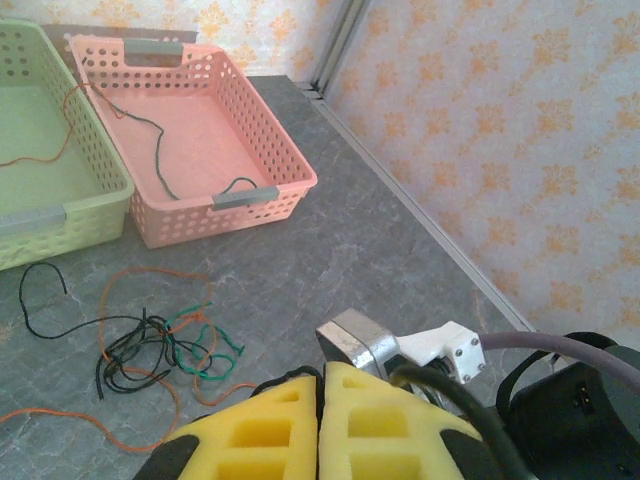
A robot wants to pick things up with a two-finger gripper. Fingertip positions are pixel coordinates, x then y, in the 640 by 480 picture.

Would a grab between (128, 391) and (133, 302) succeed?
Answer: Yes

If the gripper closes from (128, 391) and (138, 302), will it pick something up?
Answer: Yes

